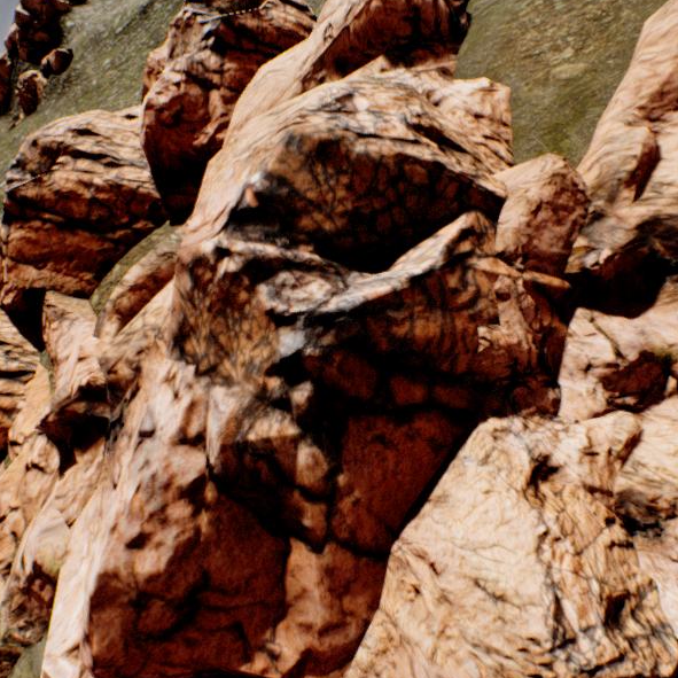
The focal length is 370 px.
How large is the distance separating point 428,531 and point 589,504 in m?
3.20

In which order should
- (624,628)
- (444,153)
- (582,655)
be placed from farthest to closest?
(444,153)
(624,628)
(582,655)

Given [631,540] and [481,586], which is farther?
[631,540]

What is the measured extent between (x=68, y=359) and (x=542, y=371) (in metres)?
21.7

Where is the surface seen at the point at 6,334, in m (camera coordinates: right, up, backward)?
(-22.31, 0.31, -24.08)

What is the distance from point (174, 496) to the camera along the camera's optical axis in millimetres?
7788

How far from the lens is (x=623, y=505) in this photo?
24.4 ft

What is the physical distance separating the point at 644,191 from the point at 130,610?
47.9 ft

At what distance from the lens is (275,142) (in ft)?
28.7

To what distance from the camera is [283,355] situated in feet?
24.6

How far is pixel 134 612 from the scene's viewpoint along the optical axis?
7.39 metres

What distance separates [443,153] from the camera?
9295mm

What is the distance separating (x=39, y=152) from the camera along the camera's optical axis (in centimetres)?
2545

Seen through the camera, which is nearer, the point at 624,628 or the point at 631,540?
the point at 624,628

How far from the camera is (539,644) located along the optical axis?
5.44 m

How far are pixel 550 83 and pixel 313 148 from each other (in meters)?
10.8

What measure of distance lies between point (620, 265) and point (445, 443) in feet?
18.7

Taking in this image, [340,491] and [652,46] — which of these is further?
[652,46]

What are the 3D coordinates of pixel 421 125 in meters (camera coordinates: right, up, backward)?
(2.24, 5.80, -9.96)

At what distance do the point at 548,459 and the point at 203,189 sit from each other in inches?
831

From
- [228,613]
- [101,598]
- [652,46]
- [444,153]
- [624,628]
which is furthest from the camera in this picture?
[652,46]

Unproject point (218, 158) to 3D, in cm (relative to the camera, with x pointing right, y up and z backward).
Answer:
(-678, 1013, -2035)

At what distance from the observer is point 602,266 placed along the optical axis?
332 inches
